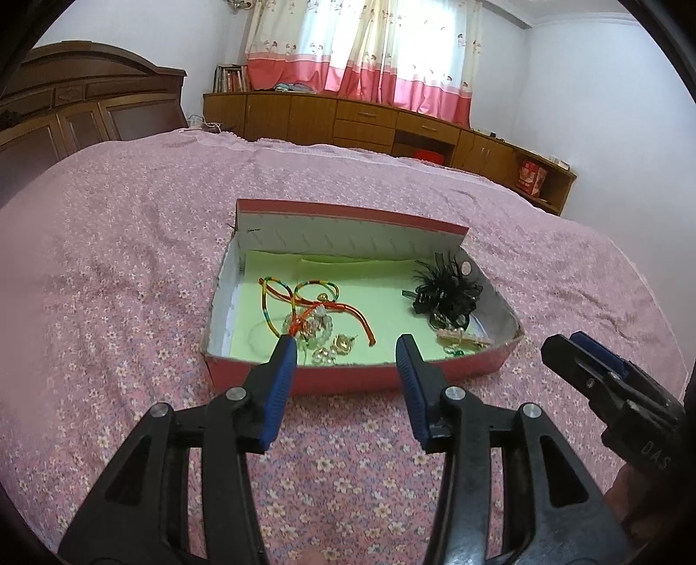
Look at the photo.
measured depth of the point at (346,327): 0.25 metres.
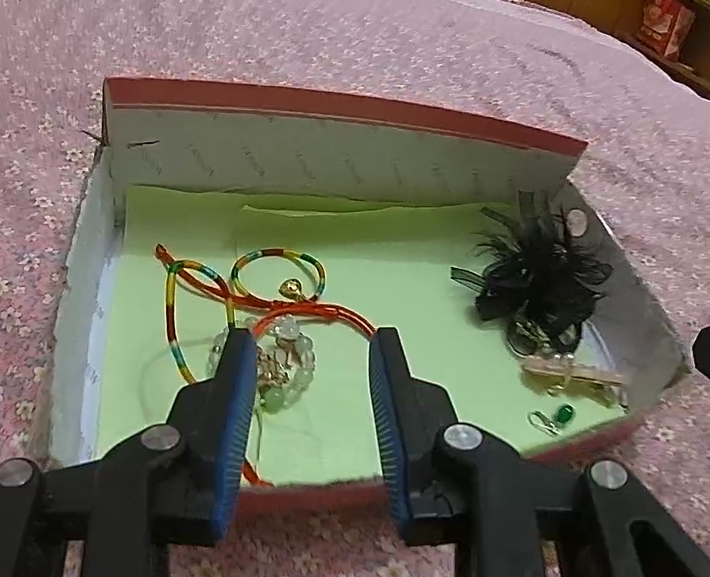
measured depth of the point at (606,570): 0.05 metres.
